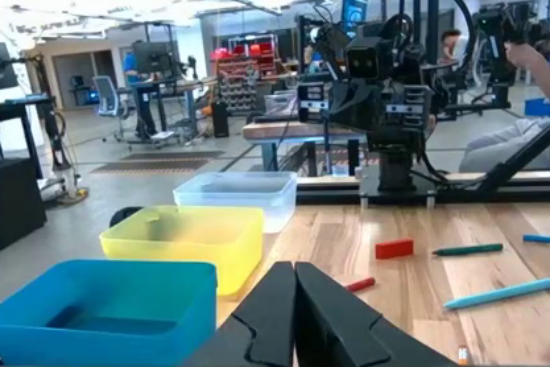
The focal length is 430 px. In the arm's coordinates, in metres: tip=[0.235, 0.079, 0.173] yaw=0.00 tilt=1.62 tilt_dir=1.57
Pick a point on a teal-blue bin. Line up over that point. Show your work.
Teal-blue bin: at (108, 313)
Where the gripper would land: below the picture
Gap right in the picture ≈ -0.198 m
Gap up in the picture ≈ 0.316 m
Picture right, in the arm's axes = (cos(yaw), sin(yaw)) = (cos(0.00), sin(0.00)) = (1.000, 0.000)
Picture up, in the arm's axes = (-sin(yaw), cos(yaw)) = (0.000, 1.000)
Move = gap right × picture right + gap up × picture up = -0.198 × (1.000, 0.000) + 0.316 × (0.000, 1.000) = (-0.198, 0.316) m
New position = tip + move = (0.235, 0.079) + (-0.198, 0.316) = (0.037, 0.395) m
Distance to move = √((-0.198)² + 0.316²) = 0.373 m
Lined up already (within 0.02 m)? 0.373 ≥ 0.02, so no
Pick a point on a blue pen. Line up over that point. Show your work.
Blue pen: at (516, 291)
Where the gripper would land: below the picture
Gap right in the picture ≈ 0.235 m
Gap up in the picture ≈ 0.294 m
Picture right, in the arm's axes = (cos(yaw), sin(yaw)) = (cos(0.00), sin(0.00)) = (1.000, 0.000)
Picture up, in the arm's axes = (-sin(yaw), cos(yaw)) = (0.000, 1.000)
Move = gap right × picture right + gap up × picture up = 0.235 × (1.000, 0.000) + 0.294 × (0.000, 1.000) = (0.235, 0.294) m
New position = tip + move = (0.235, 0.079) + (0.235, 0.294) = (0.470, 0.373) m
Distance to move = √(0.235² + 0.294²) = 0.376 m
Lined up already (within 0.02 m)? 0.376 ≥ 0.02, so no
